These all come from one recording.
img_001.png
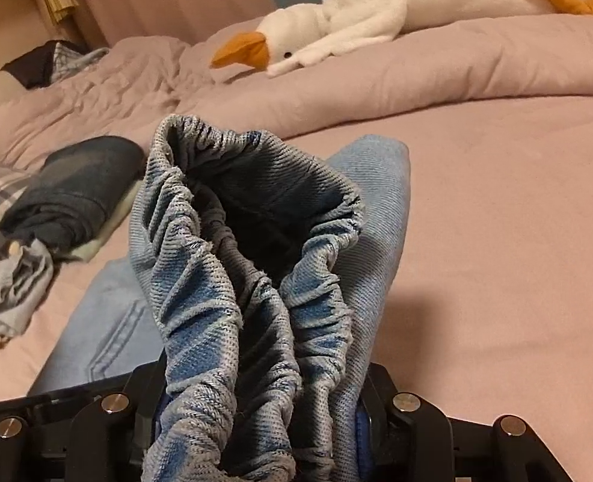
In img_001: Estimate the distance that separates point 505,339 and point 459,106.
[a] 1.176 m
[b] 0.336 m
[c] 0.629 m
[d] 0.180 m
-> [b]
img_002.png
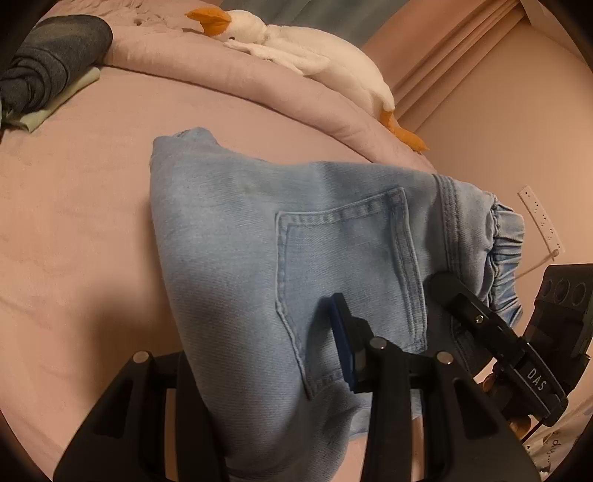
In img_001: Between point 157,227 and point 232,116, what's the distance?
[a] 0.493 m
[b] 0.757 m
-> [a]
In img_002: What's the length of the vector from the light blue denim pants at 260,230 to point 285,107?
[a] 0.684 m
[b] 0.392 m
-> [b]
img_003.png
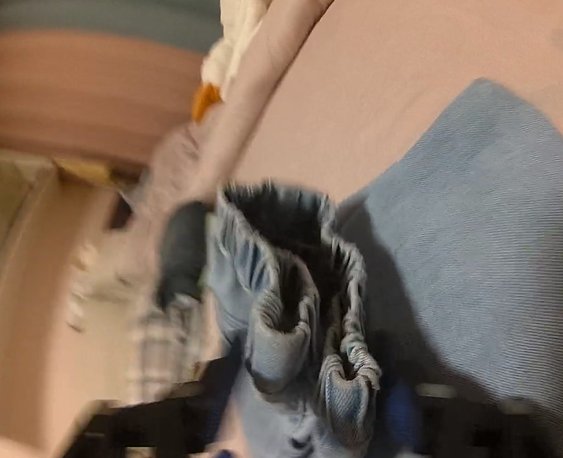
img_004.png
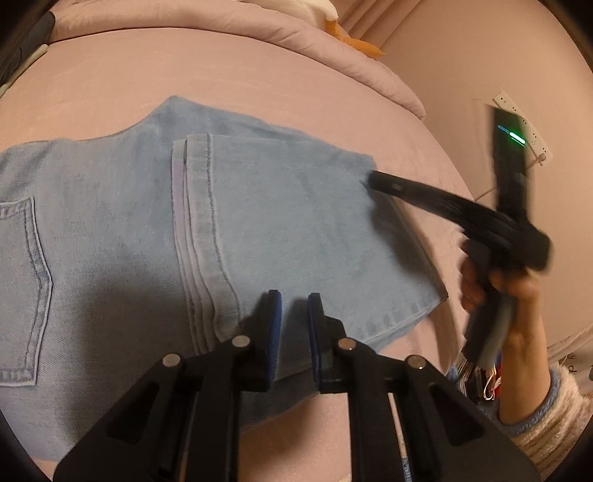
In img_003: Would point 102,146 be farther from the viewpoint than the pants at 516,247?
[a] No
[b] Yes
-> [b]
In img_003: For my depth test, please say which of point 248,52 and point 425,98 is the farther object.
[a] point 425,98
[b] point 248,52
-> [b]
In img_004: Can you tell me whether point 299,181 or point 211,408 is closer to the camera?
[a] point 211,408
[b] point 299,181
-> [a]
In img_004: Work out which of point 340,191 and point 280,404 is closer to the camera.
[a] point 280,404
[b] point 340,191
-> [a]
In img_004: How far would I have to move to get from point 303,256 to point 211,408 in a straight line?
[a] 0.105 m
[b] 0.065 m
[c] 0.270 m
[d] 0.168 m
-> [a]
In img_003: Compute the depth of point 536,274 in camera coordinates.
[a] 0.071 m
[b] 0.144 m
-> [a]
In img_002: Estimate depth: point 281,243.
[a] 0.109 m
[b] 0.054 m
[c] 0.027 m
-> [a]
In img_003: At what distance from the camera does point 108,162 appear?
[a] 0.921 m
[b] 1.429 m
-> [b]
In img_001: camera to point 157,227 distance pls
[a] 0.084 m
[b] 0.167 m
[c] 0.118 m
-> [a]
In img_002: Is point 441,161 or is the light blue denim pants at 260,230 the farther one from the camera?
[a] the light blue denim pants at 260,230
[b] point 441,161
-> [b]
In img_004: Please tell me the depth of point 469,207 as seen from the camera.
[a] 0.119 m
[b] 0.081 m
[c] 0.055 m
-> [a]
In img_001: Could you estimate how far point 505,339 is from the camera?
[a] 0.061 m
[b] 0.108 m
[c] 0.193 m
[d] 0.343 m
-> [c]
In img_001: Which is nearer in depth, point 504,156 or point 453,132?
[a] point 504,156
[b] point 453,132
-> [a]
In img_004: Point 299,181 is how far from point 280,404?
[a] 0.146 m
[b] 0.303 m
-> [a]
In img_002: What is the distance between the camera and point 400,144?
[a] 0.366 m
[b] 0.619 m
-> [b]
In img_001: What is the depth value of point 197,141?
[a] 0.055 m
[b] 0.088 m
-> [b]
